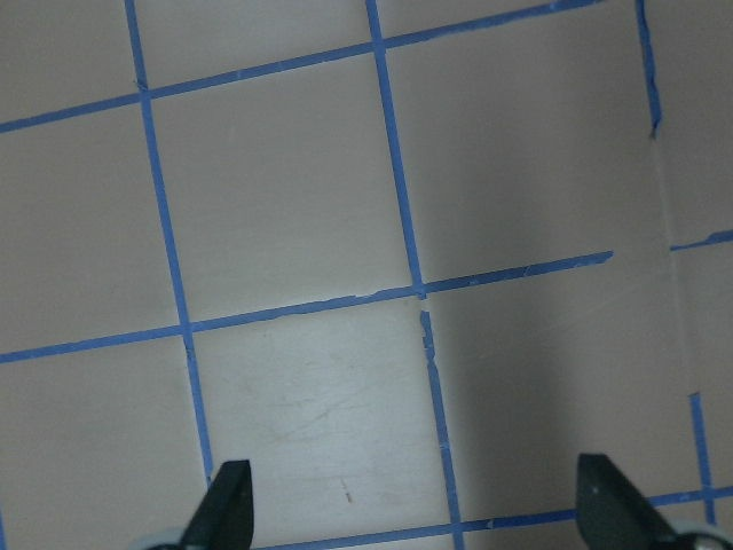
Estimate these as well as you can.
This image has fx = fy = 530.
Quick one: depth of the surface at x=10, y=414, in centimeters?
The depth is 55.7 cm.
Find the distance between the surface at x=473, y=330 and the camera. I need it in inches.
Looks like 20.3 in.
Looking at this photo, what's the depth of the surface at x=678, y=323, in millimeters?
Its depth is about 499 mm.
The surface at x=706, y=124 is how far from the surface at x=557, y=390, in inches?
Estimated: 11.2 in.
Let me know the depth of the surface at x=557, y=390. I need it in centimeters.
The depth is 51.1 cm.
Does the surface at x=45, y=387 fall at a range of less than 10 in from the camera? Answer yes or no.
No
